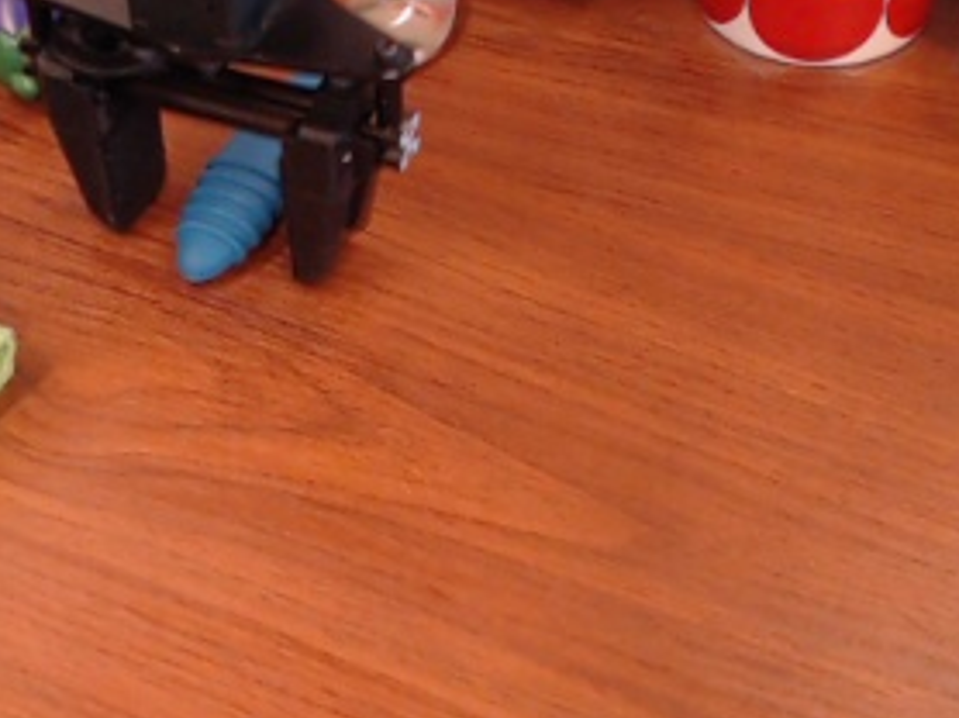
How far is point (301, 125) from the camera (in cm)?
48.0
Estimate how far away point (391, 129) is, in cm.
47.8
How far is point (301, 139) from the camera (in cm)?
47.6
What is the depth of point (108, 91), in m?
0.500
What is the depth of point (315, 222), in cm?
49.4
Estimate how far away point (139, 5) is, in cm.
47.2
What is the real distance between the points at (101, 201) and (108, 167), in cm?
1.1
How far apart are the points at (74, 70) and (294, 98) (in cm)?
5.3
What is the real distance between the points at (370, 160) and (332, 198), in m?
0.012
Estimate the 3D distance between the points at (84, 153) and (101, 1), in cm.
4.3
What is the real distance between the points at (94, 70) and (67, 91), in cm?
0.8
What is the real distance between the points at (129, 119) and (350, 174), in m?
0.068
